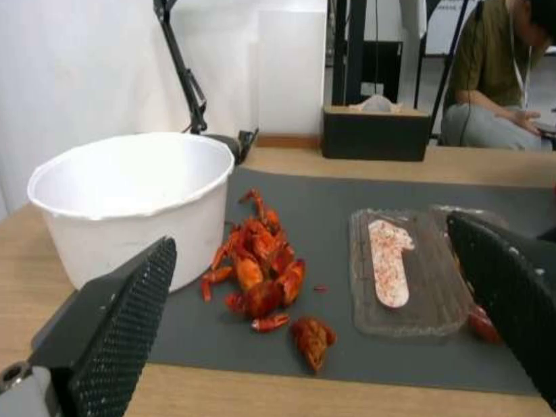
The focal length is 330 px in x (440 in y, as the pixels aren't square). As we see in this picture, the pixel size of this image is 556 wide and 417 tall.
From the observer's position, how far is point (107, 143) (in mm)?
469

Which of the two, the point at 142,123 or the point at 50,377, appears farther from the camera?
the point at 142,123

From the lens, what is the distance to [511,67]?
5.133 feet

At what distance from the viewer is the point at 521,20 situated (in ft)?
4.761

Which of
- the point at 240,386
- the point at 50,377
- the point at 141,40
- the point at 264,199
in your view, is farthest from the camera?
the point at 141,40

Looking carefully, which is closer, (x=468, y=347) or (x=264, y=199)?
(x=468, y=347)

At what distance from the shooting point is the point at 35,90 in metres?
0.883

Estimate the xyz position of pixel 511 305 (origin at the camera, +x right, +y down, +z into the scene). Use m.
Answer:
(0.063, 0.020, 0.088)

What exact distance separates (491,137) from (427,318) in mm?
1425

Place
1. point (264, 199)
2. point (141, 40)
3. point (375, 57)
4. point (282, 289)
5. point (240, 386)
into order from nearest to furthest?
point (240, 386)
point (282, 289)
point (264, 199)
point (141, 40)
point (375, 57)

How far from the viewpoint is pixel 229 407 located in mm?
263

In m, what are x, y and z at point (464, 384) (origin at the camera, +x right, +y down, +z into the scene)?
(0.159, 0.113, 0.277)

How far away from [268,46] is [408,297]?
0.540m

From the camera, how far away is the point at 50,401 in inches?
2.61

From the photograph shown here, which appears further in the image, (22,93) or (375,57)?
(375,57)

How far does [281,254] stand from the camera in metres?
0.385

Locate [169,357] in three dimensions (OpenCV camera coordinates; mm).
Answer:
(-98, 102, 299)

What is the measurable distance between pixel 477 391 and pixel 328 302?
0.147 m

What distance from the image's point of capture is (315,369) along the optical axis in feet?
0.921

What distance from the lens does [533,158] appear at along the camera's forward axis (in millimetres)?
746

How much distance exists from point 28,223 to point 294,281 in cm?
42.7

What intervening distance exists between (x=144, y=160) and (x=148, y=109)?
426mm

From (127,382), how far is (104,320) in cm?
1.7
